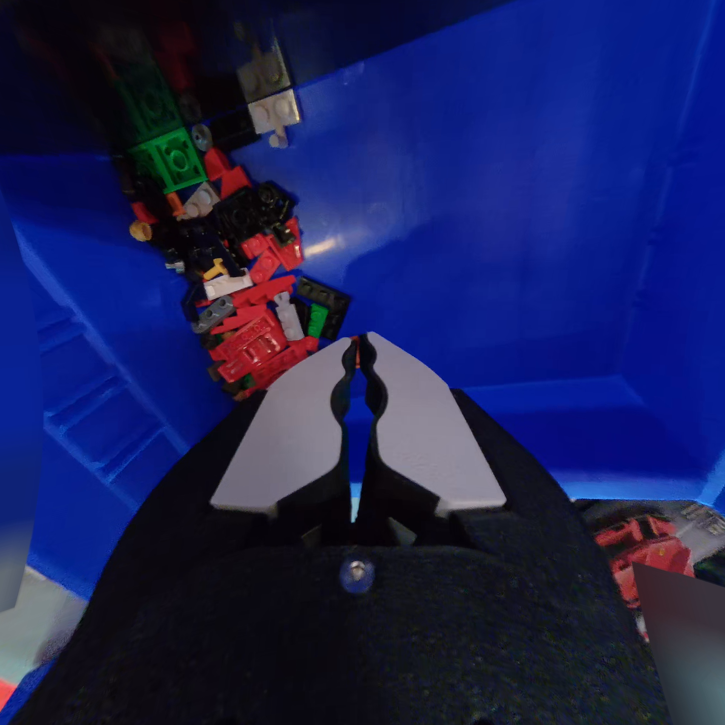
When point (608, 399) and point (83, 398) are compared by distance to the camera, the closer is point (83, 398).
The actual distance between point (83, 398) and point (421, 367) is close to 116 millimeters.
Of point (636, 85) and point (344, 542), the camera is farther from point (344, 542).
